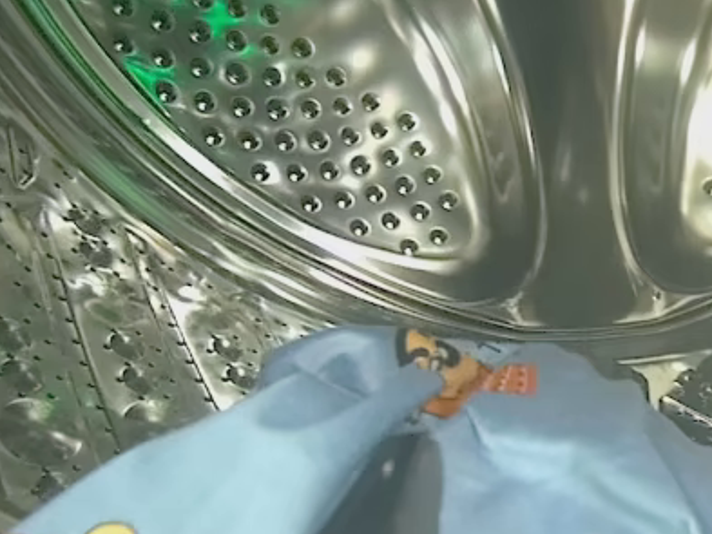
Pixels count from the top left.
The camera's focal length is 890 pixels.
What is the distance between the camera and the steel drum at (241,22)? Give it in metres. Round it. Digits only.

0.43

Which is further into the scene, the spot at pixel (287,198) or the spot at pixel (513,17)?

spot at pixel (287,198)

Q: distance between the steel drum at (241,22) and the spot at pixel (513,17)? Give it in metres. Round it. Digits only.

0.12

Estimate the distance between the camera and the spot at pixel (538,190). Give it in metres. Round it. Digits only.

0.44

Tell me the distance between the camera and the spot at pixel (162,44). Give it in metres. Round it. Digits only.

0.44

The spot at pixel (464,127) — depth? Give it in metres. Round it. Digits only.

0.43

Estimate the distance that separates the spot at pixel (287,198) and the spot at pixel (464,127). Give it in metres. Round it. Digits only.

0.09

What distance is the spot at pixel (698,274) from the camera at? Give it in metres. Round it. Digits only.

0.44

